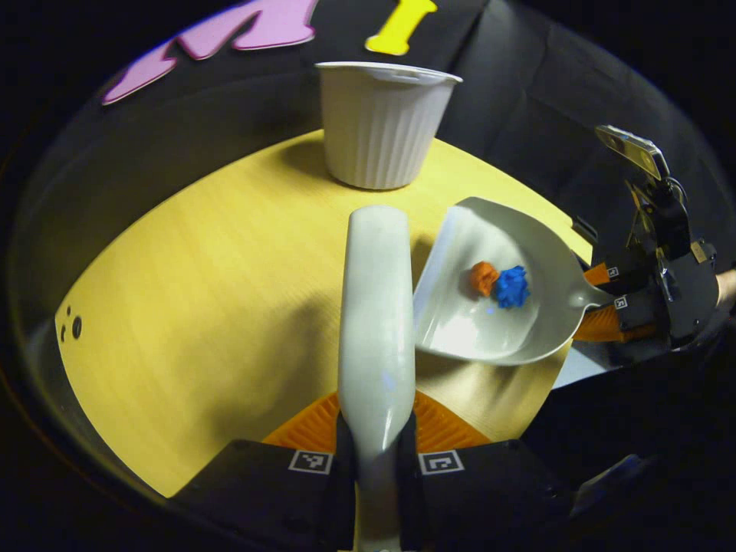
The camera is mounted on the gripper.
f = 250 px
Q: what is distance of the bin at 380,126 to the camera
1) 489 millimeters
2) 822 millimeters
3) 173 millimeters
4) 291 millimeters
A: 4
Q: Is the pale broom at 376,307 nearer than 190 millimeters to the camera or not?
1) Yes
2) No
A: 1
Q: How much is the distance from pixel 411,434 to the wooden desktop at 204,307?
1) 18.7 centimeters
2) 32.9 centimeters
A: 2
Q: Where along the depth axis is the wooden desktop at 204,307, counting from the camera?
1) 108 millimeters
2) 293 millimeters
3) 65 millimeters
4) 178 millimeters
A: 2
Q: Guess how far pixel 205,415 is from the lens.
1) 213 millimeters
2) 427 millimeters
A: 1
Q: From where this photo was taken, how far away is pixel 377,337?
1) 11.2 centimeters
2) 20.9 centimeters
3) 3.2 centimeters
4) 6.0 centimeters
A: 1
